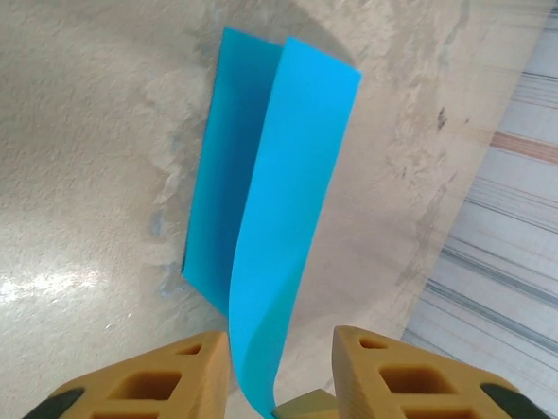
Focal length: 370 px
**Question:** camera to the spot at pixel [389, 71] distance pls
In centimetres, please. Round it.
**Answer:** Roughly 23 cm.

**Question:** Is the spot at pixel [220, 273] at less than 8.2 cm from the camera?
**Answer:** no

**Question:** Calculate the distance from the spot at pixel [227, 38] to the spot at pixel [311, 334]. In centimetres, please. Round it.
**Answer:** Somewhere around 25 cm.

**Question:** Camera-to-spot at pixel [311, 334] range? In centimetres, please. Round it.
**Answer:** About 31 cm from the camera.

